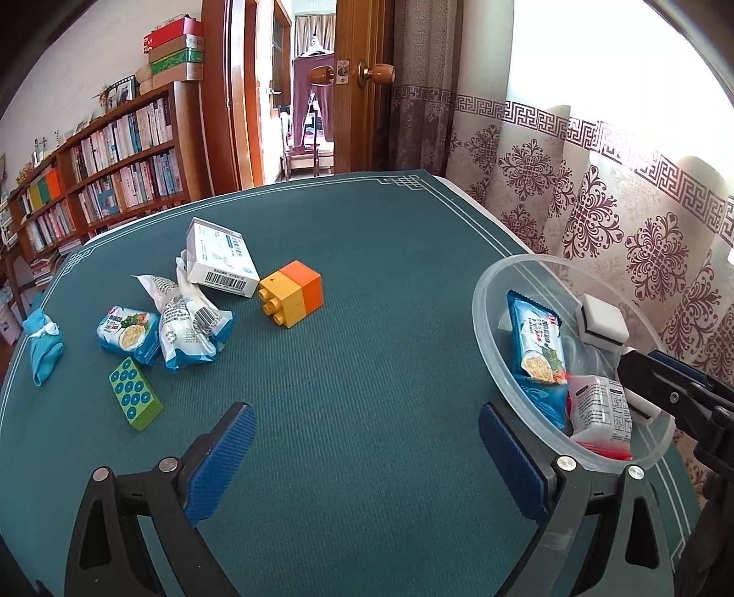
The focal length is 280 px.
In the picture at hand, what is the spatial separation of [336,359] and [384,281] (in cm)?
9.6

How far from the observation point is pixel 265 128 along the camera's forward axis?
202.1 cm

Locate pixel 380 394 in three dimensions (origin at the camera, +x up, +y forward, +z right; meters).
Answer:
(-0.047, 0.181, 0.007)

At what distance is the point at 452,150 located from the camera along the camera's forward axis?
2.119ft

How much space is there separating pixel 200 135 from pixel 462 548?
4.862 ft

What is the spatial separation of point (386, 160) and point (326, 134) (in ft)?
5.499

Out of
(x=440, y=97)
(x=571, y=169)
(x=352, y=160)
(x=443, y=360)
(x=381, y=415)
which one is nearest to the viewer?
(x=381, y=415)

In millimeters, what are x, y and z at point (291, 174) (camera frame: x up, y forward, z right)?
(1703, 2834, -898)

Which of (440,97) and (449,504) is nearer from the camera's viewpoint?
(449,504)

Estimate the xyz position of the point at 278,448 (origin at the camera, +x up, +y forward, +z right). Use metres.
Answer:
(-0.076, 0.152, -0.054)

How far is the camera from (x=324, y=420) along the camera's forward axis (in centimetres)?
16.7

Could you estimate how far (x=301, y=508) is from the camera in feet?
0.419

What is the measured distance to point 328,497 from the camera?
13.4 cm

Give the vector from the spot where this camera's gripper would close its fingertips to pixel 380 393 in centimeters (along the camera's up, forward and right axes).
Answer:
(-1.1, 5.1, 0.8)

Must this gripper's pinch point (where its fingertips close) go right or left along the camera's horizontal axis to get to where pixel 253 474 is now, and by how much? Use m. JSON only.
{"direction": "left", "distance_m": 0.068}

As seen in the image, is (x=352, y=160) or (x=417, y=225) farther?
(x=352, y=160)

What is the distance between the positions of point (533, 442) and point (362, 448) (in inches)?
4.11

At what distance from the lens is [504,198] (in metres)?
0.524

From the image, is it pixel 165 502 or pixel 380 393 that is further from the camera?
pixel 380 393

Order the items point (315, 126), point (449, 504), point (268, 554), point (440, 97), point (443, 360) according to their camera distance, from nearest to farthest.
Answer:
point (268, 554) < point (449, 504) < point (443, 360) < point (440, 97) < point (315, 126)

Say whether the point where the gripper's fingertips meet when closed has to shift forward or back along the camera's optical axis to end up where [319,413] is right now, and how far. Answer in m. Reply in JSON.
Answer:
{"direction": "forward", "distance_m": 0.040}

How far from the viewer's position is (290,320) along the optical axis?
213mm

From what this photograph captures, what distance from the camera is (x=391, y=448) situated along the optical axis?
15.6 cm

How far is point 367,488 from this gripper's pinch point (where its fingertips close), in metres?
0.058

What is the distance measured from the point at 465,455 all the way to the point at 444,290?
0.503 feet

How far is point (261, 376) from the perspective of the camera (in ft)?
0.609

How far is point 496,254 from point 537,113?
382 mm
